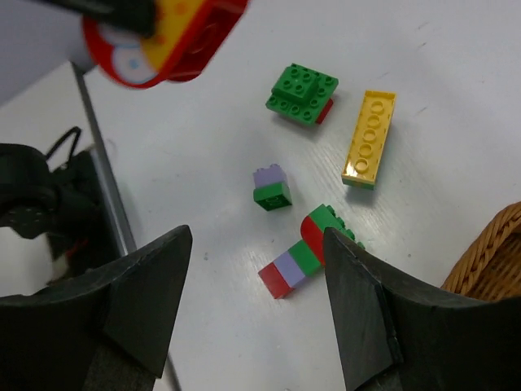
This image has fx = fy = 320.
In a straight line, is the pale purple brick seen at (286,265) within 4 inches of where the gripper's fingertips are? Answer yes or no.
no

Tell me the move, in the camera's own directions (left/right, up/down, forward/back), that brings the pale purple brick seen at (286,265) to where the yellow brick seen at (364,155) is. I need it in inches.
2.9 right, 4.3 up, 0.4 back

